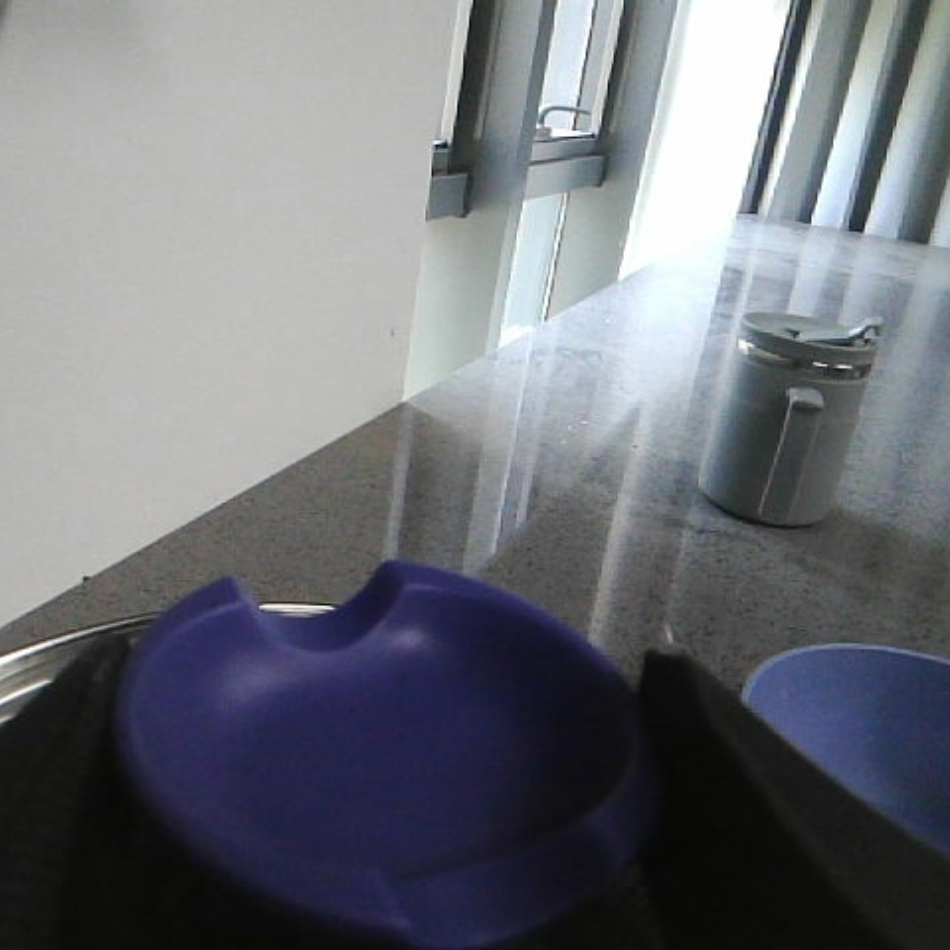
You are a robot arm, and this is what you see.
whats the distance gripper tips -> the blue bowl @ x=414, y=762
The blue bowl @ x=414, y=762 lies roughly 1.5 cm from the fingertips.

